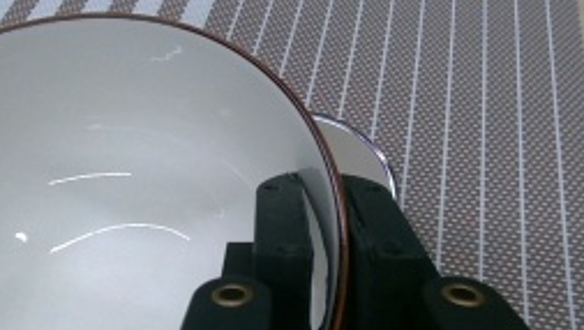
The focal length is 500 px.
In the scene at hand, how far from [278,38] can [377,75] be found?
0.04 m

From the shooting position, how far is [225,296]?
0.07m

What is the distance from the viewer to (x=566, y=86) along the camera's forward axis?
0.19 metres

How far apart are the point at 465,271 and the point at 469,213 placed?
0.81 inches

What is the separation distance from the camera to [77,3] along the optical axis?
224mm

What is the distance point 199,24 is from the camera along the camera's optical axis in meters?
0.21

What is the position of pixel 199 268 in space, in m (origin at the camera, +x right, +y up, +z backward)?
(-0.027, -0.031, -0.147)

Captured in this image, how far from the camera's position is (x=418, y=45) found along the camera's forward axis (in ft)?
0.68

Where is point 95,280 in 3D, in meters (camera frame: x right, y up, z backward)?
(-0.059, -0.035, -0.148)

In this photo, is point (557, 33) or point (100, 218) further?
point (557, 33)

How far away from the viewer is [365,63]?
0.20m

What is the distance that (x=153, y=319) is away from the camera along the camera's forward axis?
0.14 metres

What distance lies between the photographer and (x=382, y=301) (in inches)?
2.85

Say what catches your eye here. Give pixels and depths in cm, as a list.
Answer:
- placemat (430, 45): 20.6 cm
- white square plate (356, 153): 15.8 cm

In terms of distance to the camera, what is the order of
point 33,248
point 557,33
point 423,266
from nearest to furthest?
point 423,266 < point 33,248 < point 557,33

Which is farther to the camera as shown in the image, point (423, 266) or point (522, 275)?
point (522, 275)

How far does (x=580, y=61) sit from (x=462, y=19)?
4.8 centimetres
